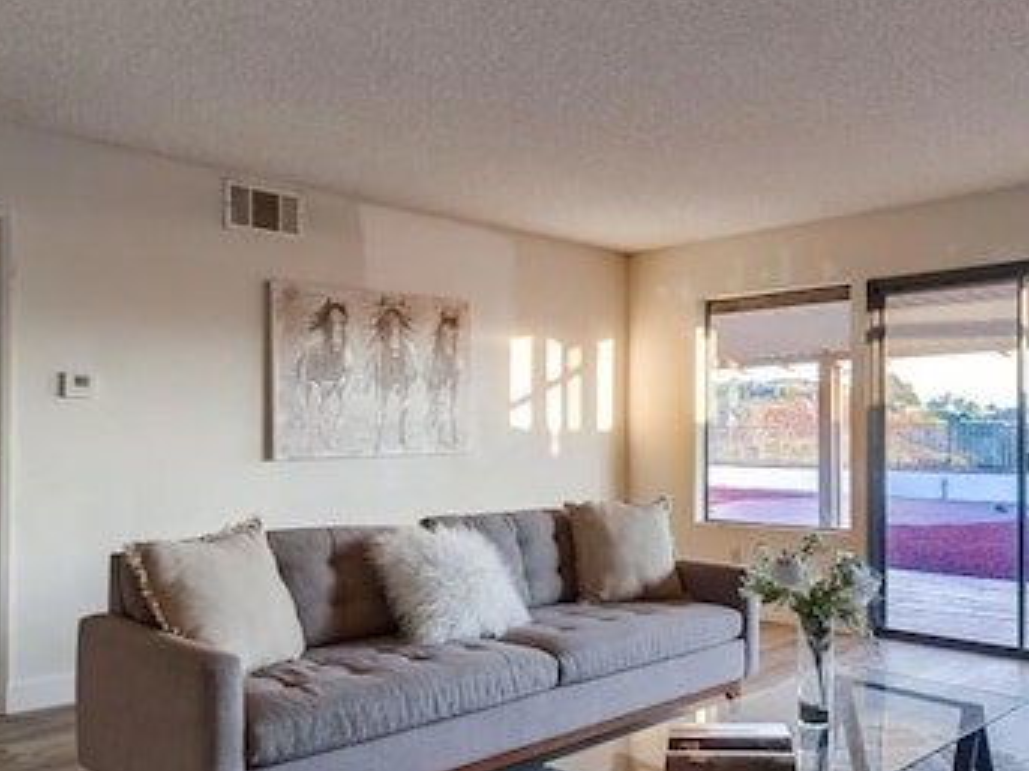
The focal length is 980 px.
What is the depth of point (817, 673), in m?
2.71
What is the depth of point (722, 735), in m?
2.48
